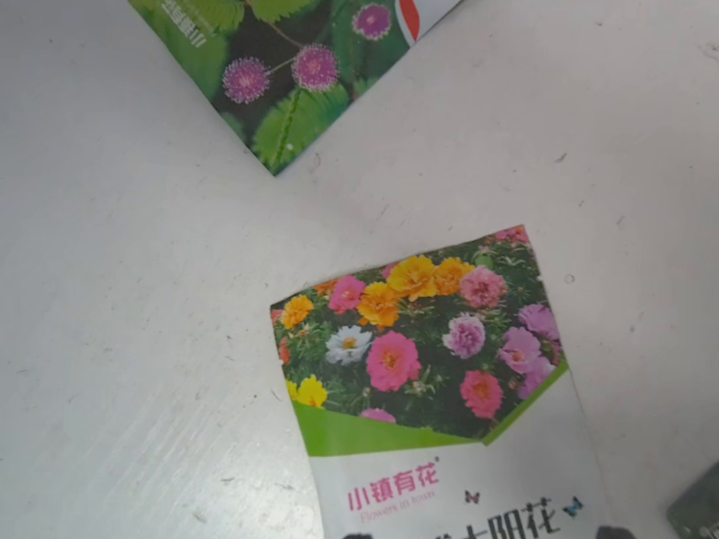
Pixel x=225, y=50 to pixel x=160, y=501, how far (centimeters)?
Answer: Measured point to point, pixel x=225, y=50 and pixel x=160, y=501 are 17.0 cm apart.
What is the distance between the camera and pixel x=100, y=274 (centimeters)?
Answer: The z-distance from the camera to pixel x=100, y=274 is 19.7 cm.
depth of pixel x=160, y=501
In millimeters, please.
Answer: Pixel x=160, y=501 sits 177 mm from the camera.
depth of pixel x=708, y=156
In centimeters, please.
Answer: From where the picture was taken, pixel x=708, y=156 is about 15.9 cm away.
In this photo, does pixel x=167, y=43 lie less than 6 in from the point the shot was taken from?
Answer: No
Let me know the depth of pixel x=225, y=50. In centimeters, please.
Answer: From where the picture was taken, pixel x=225, y=50 is about 20.7 cm away.
